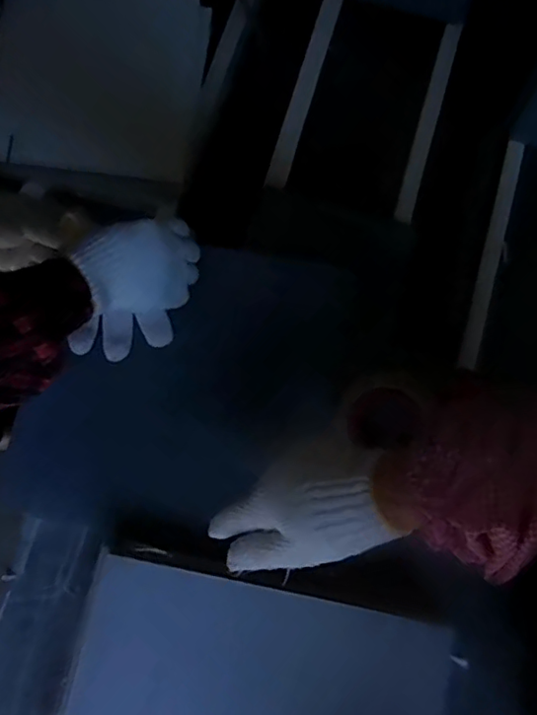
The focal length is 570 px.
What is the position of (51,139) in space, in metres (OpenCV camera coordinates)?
(-0.424, -0.426, 1.152)

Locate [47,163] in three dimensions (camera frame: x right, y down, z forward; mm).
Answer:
(-430, -378, 1147)

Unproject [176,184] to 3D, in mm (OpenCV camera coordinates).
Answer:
(-185, -346, 1171)

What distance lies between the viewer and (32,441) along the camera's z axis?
0.545 meters

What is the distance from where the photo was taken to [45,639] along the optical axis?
0.510 meters

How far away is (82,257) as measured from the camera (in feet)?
1.681

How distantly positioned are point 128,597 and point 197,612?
0.203 feet

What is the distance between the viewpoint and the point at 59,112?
1.162 metres

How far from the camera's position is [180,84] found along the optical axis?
120.9cm

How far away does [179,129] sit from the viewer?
1187 mm

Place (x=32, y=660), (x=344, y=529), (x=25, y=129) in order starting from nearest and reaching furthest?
1. (x=344, y=529)
2. (x=32, y=660)
3. (x=25, y=129)

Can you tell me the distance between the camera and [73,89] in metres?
1.169

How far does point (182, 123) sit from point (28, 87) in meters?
0.302

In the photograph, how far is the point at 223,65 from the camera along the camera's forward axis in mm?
1228

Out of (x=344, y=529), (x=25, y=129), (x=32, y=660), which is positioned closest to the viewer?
(x=344, y=529)

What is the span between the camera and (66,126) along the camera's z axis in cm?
116.3

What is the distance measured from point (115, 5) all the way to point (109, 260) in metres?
0.959

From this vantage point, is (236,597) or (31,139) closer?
(236,597)

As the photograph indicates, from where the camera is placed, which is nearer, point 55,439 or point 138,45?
point 55,439

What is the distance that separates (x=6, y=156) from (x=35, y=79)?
0.169 m

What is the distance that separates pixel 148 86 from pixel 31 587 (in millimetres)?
1009

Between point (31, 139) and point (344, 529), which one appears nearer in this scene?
point (344, 529)

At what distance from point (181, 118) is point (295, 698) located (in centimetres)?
107.3
